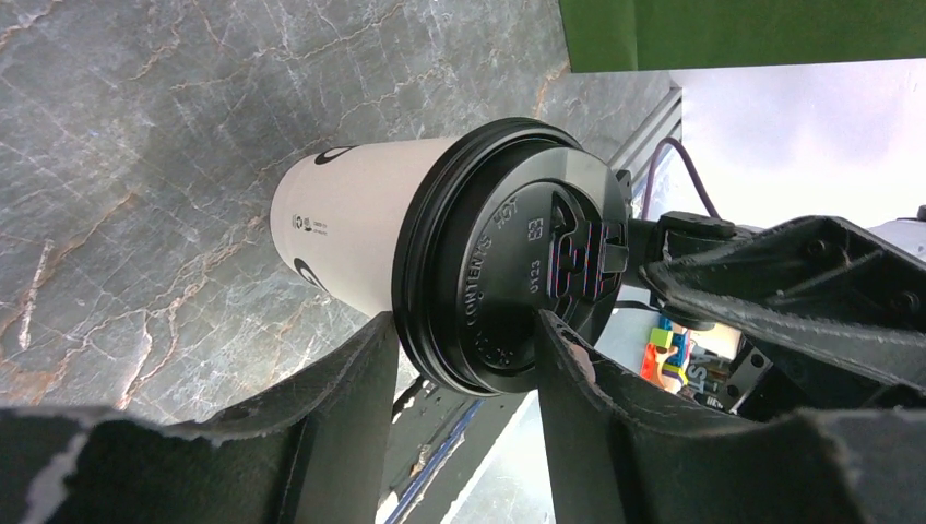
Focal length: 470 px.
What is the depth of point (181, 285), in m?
0.18
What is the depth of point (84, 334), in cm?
15.6
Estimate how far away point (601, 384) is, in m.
0.09
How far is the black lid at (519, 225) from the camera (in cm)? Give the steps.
Physical size: about 8.4 cm
Endpoints: (468, 393), (550, 127)
Size in pixels = sqrt((550 - 468)^2 + (393 - 127)^2) = 278 px
Depth = focal length * physical size / size in pixels = 470 * 8.4 / 278 = 14.2 cm
